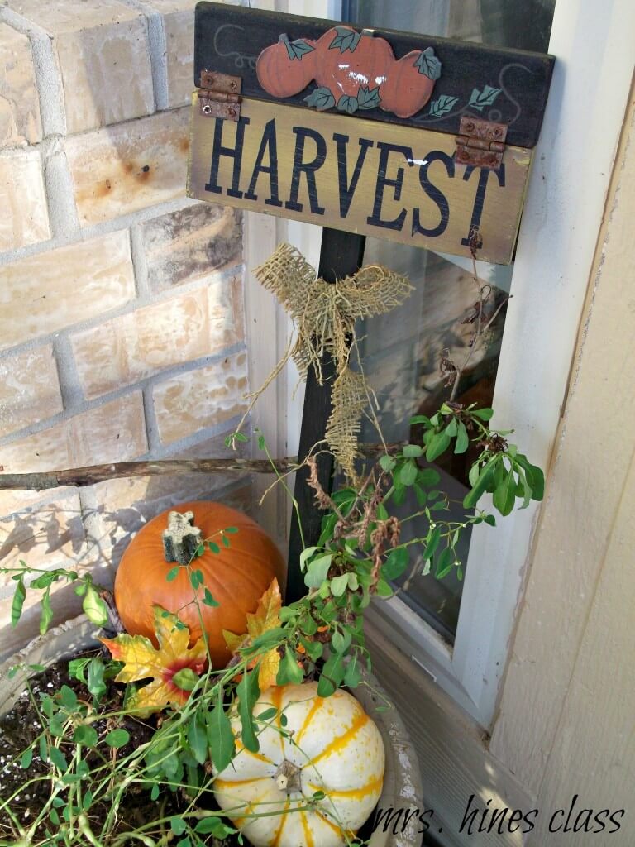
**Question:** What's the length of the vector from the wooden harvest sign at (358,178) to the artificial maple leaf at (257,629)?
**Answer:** about 40.7 cm

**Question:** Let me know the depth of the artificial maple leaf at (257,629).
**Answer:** about 109.3 cm

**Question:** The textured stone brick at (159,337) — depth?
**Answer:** about 116.3 cm

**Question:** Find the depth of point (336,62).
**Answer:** about 87.2 cm

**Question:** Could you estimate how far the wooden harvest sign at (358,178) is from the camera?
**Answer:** about 89.3 cm

